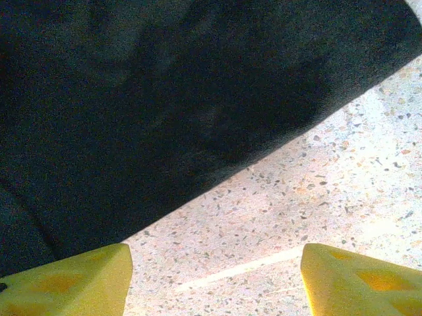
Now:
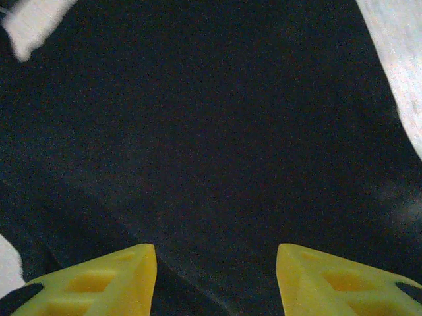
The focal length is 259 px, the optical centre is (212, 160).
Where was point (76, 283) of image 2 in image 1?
on the gripper
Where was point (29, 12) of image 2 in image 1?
out of view
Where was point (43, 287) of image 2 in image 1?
on the gripper
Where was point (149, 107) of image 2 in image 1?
out of view
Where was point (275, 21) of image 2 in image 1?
out of view
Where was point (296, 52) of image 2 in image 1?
[87, 18]
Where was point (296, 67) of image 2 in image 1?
[92, 41]
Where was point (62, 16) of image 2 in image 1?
out of view
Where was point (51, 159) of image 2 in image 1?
out of view
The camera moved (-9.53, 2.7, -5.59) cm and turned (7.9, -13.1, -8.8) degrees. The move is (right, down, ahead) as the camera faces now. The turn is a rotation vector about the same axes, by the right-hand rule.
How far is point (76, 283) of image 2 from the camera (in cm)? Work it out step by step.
In image 1: it moves with the camera, so can't triangulate
Depth ≈ 6.8 cm
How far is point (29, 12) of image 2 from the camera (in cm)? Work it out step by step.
In image 1: out of view, so can't triangulate
Depth ≈ 40.0 cm
